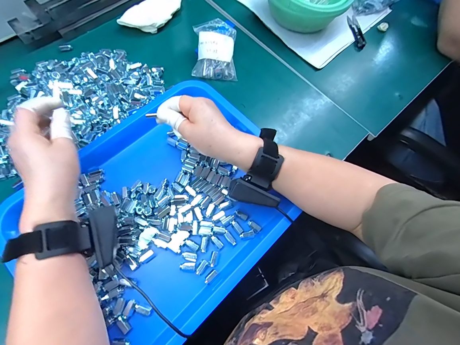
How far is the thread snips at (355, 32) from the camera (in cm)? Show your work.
Edge pixels: (348, 15), (360, 50)
Actual span ≈ 8.6 cm
Span in the image = √((360 - 348)² + (50 - 15)²) = 37 px
Focal length ≈ 230 px
Distance = focal length · actual span / span in the image = 230 · 8.6 / 37 = 53.5 cm
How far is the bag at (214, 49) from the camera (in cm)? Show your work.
Edge pixels: (216, 18), (215, 80)
Actual span ≈ 12.2 cm
Span in the image = √((216 - 215)² + (80 - 18)²) = 62 px
Distance = focal length · actual span / span in the image = 230 · 12.2 / 62 = 45.3 cm
